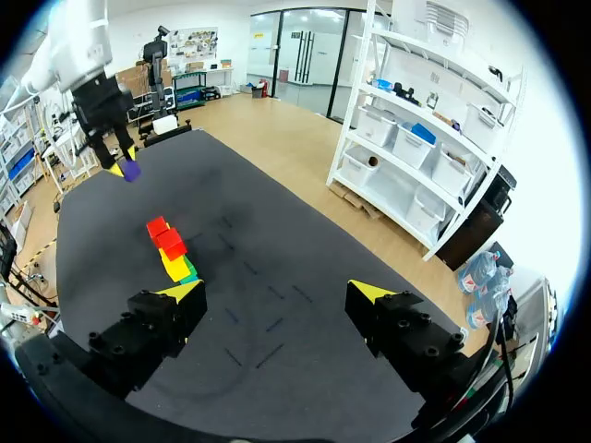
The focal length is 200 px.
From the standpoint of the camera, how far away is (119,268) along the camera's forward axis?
0.954 ft

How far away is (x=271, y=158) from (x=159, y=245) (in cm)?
184.6

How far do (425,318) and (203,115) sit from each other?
338.3 cm

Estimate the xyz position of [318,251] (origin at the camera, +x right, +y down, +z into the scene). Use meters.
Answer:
(0.072, 0.075, 0.390)

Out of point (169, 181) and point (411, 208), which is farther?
point (411, 208)

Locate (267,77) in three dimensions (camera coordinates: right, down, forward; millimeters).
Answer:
(-331, -2970, 3434)

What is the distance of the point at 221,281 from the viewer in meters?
0.321

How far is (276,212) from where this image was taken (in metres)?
0.450

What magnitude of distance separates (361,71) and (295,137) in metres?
1.439

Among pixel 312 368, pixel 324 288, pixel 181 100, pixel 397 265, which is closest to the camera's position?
pixel 312 368

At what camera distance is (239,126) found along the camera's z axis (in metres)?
2.455

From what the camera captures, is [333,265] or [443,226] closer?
[333,265]

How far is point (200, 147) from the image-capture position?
620 mm

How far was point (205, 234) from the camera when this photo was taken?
38.5cm

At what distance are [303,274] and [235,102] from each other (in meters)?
3.781

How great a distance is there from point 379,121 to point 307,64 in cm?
264.3

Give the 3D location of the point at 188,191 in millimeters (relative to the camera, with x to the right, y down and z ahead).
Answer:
(-244, -61, 466)

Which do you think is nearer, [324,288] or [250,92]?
[324,288]

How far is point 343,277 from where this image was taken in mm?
355

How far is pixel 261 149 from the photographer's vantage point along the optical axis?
2080mm

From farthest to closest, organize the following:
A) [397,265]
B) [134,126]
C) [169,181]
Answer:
[134,126] > [397,265] > [169,181]

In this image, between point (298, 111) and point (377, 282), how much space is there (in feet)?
11.334

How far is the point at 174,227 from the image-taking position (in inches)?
15.20
